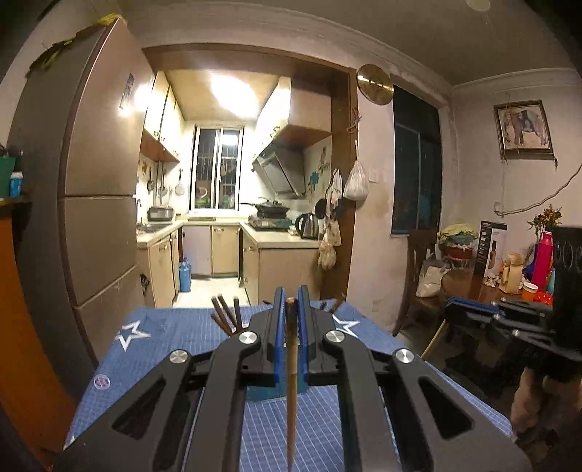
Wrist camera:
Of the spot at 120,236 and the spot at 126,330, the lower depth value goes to the spot at 126,330.
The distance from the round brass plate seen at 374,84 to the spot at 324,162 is 0.80 metres.
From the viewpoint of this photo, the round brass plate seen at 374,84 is 1.29 metres away.
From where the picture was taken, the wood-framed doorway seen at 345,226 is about 1.48 metres away.
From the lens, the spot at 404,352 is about 0.06 metres away.
